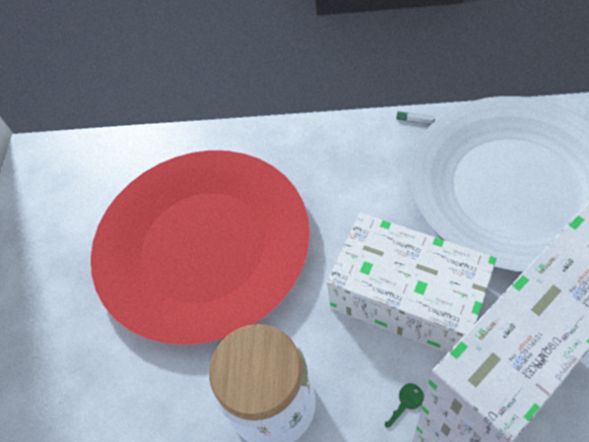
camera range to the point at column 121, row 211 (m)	0.672
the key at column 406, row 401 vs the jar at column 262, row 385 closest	jar
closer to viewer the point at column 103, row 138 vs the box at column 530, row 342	box at column 530, row 342
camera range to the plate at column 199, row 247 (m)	0.651
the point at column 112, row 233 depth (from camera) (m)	0.659
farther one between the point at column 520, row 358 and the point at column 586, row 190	point at column 586, row 190
